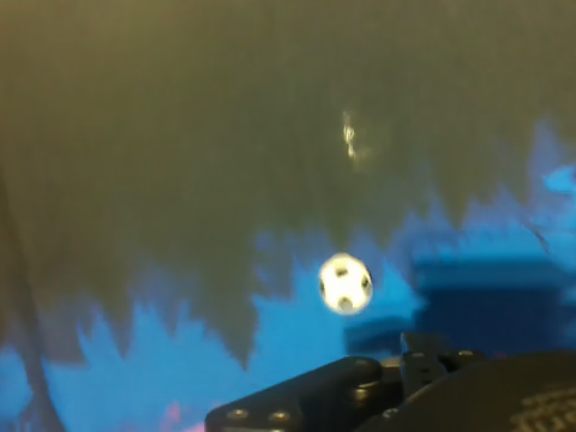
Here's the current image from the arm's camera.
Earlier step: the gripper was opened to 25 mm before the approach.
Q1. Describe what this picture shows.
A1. A small ball with dark spots sits on a grey and blue surface with a jagged border between the colours, and part of a dark gripper shows at the bottom edge.

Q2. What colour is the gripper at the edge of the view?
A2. The gripper is black.

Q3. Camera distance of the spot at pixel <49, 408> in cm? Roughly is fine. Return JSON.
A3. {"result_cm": 42}

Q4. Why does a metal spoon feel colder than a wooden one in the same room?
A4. Metal conducts heat away from your hand faster than wood does.

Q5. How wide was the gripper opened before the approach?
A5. 25 mm

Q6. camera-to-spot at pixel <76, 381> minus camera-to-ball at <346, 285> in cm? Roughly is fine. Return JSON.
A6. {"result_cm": 7}

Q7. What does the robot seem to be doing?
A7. It seems to be reaching towards the small ball, perhaps to pick it up.

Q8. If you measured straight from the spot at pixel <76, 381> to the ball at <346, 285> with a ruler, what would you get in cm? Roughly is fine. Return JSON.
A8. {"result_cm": 22}

